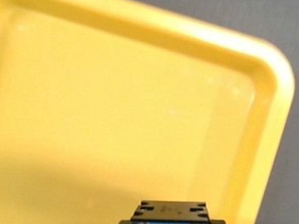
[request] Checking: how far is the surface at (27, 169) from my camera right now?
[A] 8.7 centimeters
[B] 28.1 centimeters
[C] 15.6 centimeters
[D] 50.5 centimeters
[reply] [B] 28.1 centimeters
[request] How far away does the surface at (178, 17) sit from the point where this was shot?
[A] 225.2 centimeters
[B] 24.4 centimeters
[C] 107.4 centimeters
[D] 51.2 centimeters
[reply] [B] 24.4 centimeters
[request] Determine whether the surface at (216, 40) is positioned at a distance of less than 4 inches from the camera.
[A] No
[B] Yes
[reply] [A] No
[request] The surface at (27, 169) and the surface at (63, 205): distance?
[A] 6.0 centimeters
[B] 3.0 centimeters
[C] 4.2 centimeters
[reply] [C] 4.2 centimeters
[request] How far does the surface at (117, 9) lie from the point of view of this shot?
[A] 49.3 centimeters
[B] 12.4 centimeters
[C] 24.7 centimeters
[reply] [C] 24.7 centimeters
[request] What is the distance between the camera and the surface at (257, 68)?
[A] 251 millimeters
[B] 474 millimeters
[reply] [A] 251 millimeters
